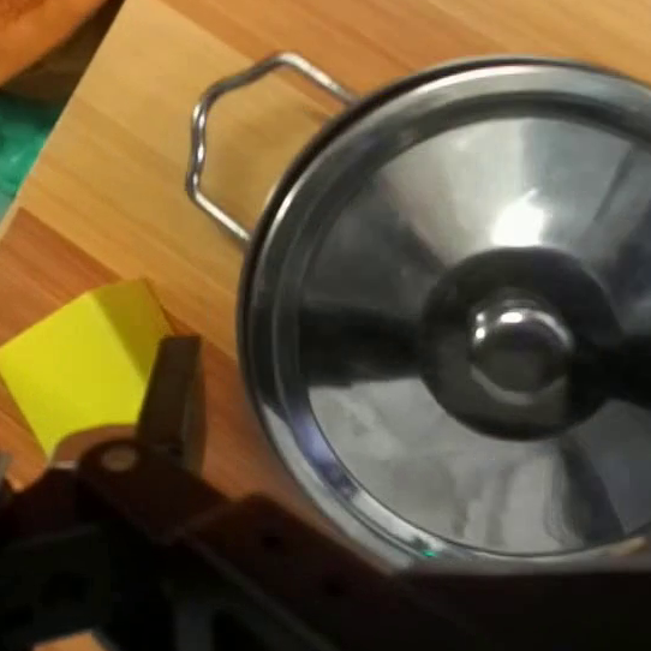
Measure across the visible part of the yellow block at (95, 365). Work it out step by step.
Actual size ≈ 3.8 cm
Endpoints: (19, 410), (168, 324)
Apparent size = √((168 - 19)² + (410 - 324)²) = 172 px
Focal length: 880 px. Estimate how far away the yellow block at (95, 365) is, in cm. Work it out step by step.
Depth = focal length × actual size / apparent size = 880 × 3.8 / 172 = 19.4 cm
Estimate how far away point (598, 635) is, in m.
0.088
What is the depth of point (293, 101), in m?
0.204
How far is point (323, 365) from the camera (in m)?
0.181
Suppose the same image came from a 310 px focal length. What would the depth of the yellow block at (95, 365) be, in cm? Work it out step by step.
Depth = focal length × actual size / apparent size = 310 × 3.8 / 172 = 6.8 cm
